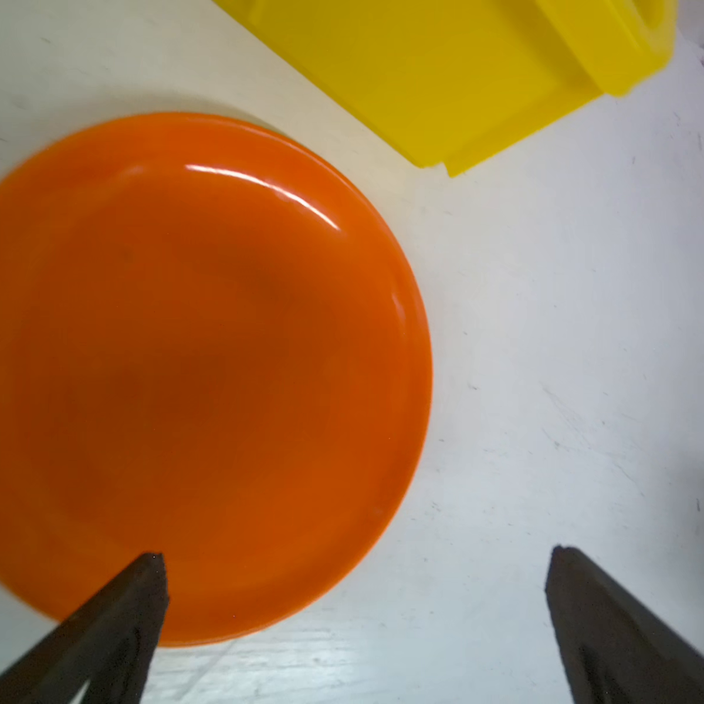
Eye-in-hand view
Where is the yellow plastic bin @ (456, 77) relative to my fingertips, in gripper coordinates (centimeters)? 3.6 cm right / 10.5 cm up / 10.3 cm forward
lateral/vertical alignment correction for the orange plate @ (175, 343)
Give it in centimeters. 6.0 cm left / 3.1 cm up
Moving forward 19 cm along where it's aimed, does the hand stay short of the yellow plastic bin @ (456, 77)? no
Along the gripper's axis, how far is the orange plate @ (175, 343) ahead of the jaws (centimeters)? 5.6 cm
